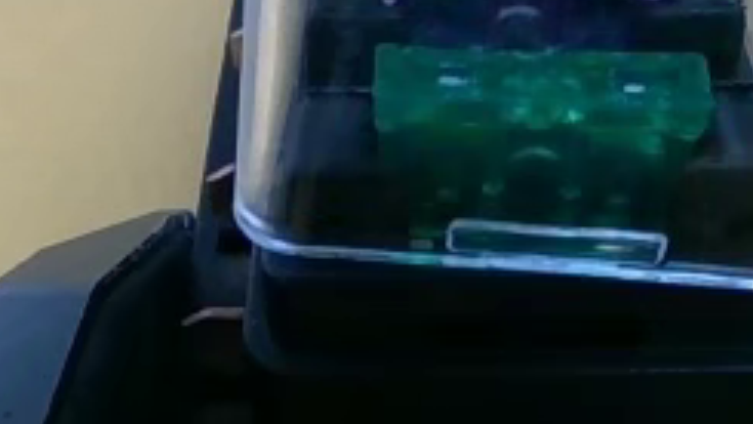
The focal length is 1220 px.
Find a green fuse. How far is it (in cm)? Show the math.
Location: (557, 139)
Opposite edges: (381, 146), (689, 150)
Size in pixels = sqrt((689 - 381)^2 + (150 - 146)^2) = 308 px
Physical size: about 1.9 cm
Distance = focal length * physical size / size in pixels = 1220 * 1.9 / 308 = 7.5 cm
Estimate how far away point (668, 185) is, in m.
0.07
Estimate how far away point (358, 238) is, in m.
0.07
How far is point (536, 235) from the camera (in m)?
0.08
